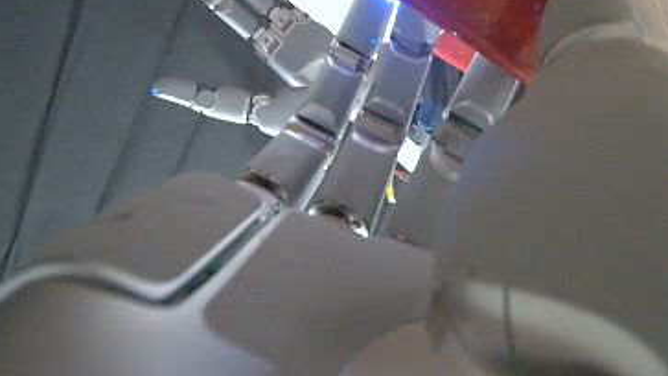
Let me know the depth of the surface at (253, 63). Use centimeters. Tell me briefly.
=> The distance between the lens and the surface at (253, 63) is 74.8 centimeters.
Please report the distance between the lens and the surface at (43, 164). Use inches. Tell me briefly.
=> Measured from the camera, the surface at (43, 164) is 28.1 inches away.
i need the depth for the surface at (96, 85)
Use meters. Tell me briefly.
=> The surface at (96, 85) appears at a camera distance of 0.673 meters.
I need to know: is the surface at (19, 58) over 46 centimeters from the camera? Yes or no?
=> Yes.
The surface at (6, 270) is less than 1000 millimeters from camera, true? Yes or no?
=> Yes.
